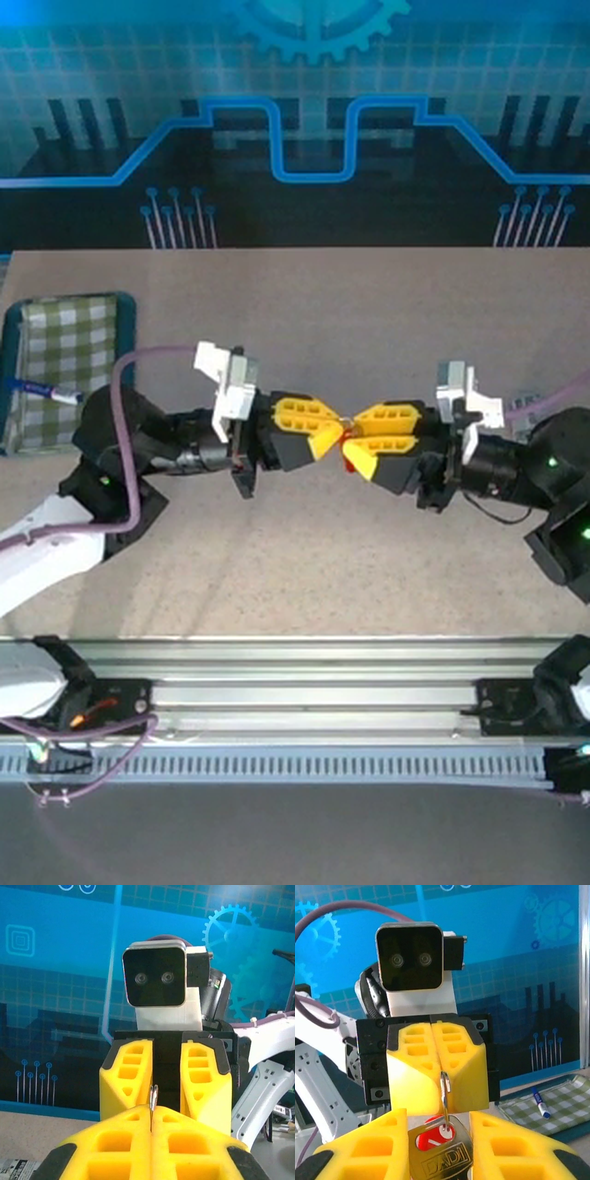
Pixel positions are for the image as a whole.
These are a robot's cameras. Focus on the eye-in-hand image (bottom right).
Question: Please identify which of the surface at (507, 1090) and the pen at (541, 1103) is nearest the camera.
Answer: pen at (541, 1103)

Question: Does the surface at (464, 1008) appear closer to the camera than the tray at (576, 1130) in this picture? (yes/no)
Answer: no

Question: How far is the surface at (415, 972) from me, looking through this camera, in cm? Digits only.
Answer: 16.2

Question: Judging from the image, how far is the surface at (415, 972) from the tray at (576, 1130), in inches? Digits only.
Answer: 22.7

